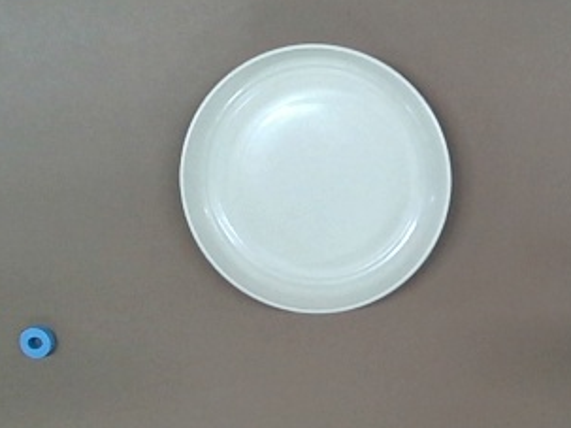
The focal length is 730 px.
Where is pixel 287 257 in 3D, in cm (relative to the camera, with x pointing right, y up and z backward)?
(0.3, -3.4, -57.2)

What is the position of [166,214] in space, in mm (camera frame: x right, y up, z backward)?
(-90, 0, -585)

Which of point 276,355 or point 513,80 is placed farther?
point 276,355

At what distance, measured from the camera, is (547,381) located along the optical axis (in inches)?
22.14

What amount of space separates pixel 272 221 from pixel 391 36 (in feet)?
0.54

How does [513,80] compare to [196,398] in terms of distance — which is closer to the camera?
[513,80]

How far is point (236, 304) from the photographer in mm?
589

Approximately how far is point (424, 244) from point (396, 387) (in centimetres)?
12.5

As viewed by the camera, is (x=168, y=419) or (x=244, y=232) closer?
(x=244, y=232)

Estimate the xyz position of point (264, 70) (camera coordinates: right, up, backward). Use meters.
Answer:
(-0.014, 0.104, -0.540)

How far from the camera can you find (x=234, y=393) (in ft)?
1.98

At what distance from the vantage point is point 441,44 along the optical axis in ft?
1.75

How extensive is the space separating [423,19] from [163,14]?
193 millimetres

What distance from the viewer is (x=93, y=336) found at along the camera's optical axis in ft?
2.01

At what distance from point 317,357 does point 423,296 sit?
0.322 ft

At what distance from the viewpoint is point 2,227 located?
1.990ft

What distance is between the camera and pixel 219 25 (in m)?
0.56

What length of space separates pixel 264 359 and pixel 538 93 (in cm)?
29.9

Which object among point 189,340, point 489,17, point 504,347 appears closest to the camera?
point 489,17

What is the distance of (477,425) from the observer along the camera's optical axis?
57.7 cm

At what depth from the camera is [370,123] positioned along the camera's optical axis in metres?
0.55

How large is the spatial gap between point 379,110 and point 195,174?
14.6cm

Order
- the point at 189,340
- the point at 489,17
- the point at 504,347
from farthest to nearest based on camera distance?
the point at 189,340 → the point at 504,347 → the point at 489,17
